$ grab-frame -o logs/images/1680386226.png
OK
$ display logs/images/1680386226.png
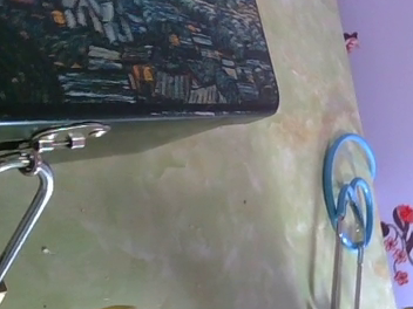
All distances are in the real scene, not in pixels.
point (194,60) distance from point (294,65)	33 centimeters.
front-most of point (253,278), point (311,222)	Point (253,278).
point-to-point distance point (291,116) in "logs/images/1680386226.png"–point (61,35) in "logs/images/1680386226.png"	34 centimeters.
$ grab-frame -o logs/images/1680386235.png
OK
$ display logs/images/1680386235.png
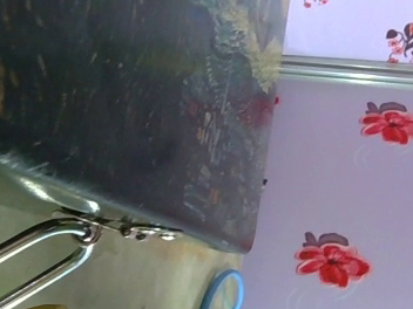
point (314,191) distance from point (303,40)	28 centimeters.
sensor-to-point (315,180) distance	79 centimeters.
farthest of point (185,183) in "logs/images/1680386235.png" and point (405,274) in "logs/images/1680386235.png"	Point (405,274) in "logs/images/1680386235.png".
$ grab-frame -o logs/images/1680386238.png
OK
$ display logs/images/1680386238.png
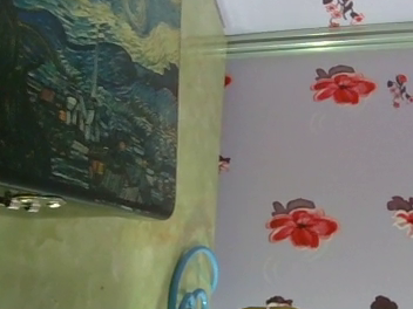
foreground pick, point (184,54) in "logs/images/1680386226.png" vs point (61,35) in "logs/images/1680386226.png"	Point (61,35) in "logs/images/1680386226.png".
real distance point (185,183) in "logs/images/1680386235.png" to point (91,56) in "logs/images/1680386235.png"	6 centimeters.
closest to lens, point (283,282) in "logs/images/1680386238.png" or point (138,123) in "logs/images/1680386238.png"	Point (138,123) in "logs/images/1680386238.png".
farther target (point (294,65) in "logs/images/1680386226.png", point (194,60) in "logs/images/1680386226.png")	Point (294,65) in "logs/images/1680386226.png".
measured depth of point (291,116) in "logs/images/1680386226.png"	45 centimeters.
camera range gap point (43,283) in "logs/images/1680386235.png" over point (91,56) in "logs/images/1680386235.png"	7 centimeters.
